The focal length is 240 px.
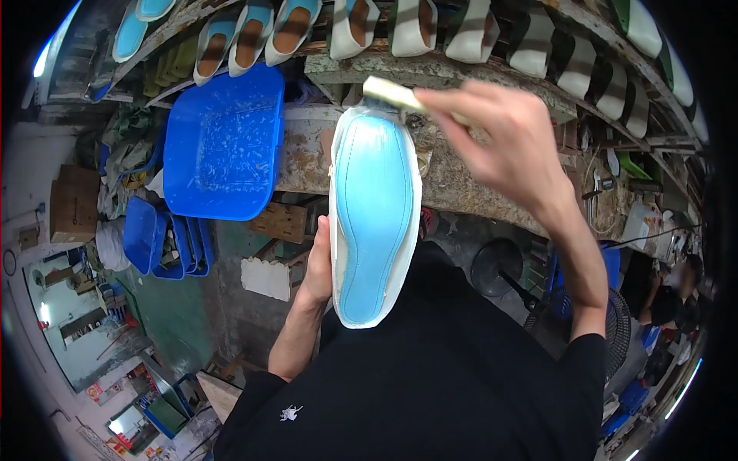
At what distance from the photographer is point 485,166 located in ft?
0.529

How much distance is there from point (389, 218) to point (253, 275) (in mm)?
1164

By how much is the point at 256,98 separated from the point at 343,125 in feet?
2.477

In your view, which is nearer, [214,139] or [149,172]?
[214,139]

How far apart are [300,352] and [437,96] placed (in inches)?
15.94

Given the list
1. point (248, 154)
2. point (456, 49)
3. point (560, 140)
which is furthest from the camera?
point (248, 154)

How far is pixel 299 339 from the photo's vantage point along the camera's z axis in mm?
343

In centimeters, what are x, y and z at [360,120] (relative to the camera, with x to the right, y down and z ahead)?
(0.1, -10.6, 20.7)

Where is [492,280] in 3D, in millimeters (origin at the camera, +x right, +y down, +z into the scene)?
(874, 320, 1374)

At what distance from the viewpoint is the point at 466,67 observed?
381mm

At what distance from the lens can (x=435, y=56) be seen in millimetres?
380

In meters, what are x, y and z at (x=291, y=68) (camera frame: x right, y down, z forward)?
(-0.237, -0.566, 0.651)

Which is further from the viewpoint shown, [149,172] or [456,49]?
[149,172]

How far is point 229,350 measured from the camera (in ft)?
6.494

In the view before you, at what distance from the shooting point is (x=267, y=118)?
2.457ft

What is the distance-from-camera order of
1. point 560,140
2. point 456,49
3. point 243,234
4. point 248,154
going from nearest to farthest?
1. point 456,49
2. point 560,140
3. point 248,154
4. point 243,234

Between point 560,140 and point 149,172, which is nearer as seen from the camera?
point 560,140

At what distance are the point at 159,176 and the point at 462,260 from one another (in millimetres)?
1932

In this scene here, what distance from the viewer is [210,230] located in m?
1.687

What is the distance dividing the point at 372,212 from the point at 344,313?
136mm

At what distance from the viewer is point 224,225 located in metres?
1.703

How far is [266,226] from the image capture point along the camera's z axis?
3.755 feet

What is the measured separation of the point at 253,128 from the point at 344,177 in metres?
0.756
